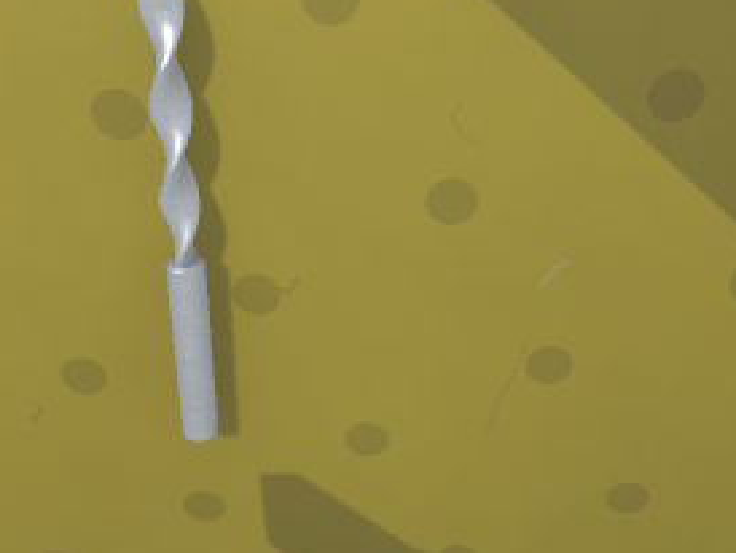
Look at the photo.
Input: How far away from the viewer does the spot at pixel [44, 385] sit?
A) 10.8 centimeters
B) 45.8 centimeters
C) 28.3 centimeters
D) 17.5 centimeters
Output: D)
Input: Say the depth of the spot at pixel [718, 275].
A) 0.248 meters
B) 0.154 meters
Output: B)
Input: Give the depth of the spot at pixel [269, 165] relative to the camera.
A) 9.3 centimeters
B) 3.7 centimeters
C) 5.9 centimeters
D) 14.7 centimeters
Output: D)
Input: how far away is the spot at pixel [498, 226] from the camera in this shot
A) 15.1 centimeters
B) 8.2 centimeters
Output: A)
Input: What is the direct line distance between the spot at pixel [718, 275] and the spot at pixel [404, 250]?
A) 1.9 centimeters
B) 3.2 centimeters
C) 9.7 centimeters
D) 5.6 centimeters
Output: D)
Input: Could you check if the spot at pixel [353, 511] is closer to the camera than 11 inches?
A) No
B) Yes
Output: B)
